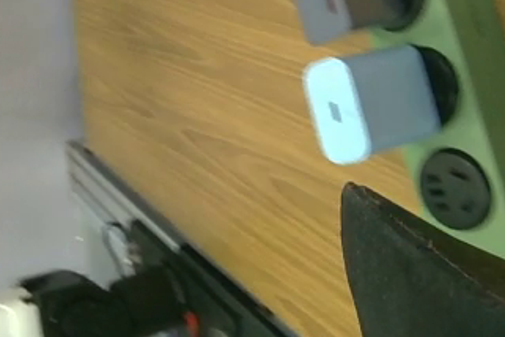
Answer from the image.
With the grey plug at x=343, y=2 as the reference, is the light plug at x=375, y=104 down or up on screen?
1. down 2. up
1. down

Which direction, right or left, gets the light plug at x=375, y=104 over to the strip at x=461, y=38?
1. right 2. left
1. right

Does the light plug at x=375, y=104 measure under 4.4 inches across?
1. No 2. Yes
2. Yes

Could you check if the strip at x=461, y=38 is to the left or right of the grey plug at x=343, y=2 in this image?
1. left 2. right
2. right

